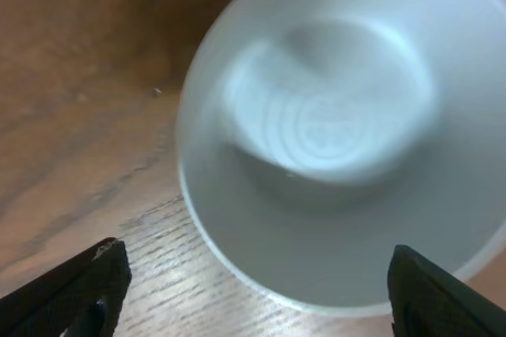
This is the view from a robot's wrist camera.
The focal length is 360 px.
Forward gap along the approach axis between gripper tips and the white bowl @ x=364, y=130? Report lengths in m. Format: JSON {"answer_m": 0.070}
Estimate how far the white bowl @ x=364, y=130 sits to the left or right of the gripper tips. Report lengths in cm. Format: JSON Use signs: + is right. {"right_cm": 4.8}
